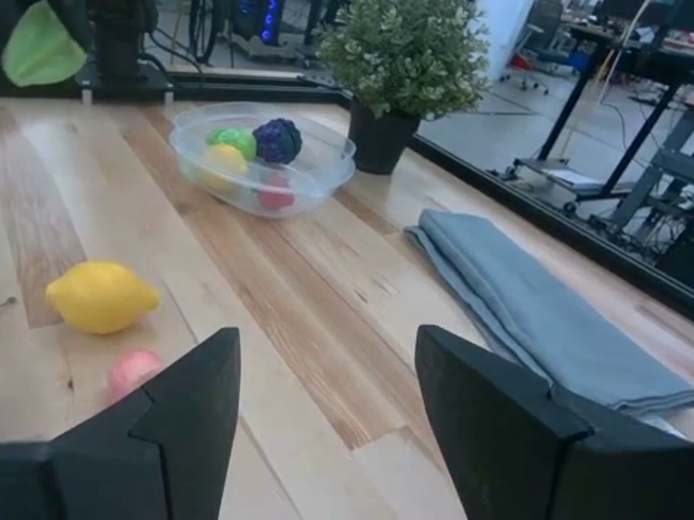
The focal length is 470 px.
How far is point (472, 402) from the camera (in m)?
0.08
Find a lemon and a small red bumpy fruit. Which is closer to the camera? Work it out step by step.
Lemon: pixel (101, 296), depth ≈ 26.2 cm
Small red bumpy fruit: pixel (275, 201), depth ≈ 42.3 cm
Compare the depths: 26.2 < 42.3
Closer: lemon
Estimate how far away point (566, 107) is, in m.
3.19
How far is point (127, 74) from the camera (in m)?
0.61
